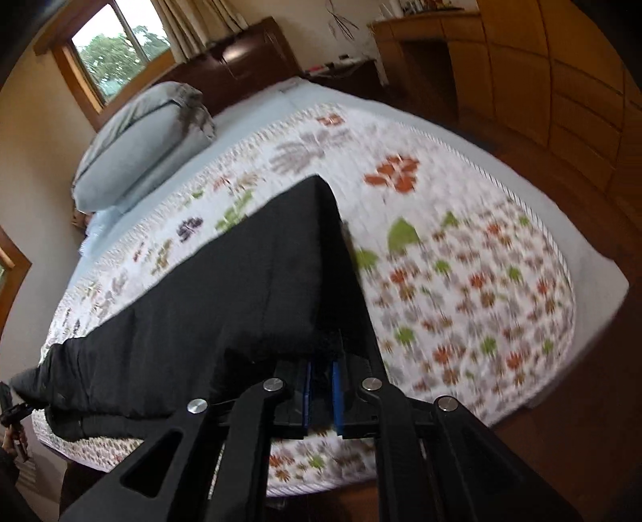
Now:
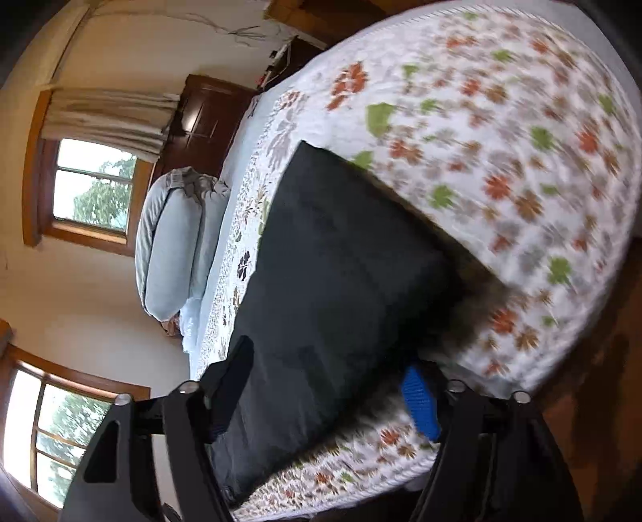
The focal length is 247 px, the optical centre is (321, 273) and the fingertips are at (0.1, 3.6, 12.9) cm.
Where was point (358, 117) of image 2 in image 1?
[386, 218]
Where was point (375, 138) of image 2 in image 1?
[388, 250]
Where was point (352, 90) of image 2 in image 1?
[395, 183]
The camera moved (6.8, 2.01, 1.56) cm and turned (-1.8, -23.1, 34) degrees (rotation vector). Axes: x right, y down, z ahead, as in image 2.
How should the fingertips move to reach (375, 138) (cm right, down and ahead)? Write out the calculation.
In image 1: (388, 250)
Lens distortion: large, but it mostly cancels out here
Corrected for the turn = (388, 250) rotated by (1.8, 23.1, -34) degrees = (474, 164)
Disparity in x = 474 - 375 = 99 px
Pixels from centre = 474 - 321 = 153 px
Depth = (focal length * move right - pixels from centre * move ahead) / disparity = (247 * 6.8 - 153 * 1.56) / 99 = (1679.6 - 238.68) / 99 = 1440.92 / 99 = 14.6 cm
Right of the camera ~ 3.6 cm
Down from the camera ~ -9.2 cm
Offset = (right, down, depth) - fingertips = (3.6, -9.2, 14.6) - (0.1, 3.6, 12.9) = (3.5, -12.8, 1.7) cm
Between the fingers? no
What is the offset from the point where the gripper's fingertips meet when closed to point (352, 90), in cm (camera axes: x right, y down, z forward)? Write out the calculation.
In image 1: (395, 183)
Lens distortion: large, but it mostly cancels out here
Corrected for the turn = (395, 183) rotated by (1.8, 23.1, -34) degrees = (435, 94)
Disparity in x = 435 - 352 = 83 px
Pixels from centre = 435 - 321 = 114 px
Depth = (focal length * move right - pixels from centre * move ahead) / disparity = (247 * 6.8 - 114 * 1.56) / 83 = (1679.6 - 177.84) / 83 = 1501.76 / 83 = 18.1 cm
Right of the camera ~ 2.9 cm
Down from the camera ~ -17.0 cm
Offset = (right, down, depth) - fingertips = (2.9, -17.0, 18.1) - (0.1, 3.6, 12.9) = (2.8, -20.6, 5.2) cm
Between the fingers? no
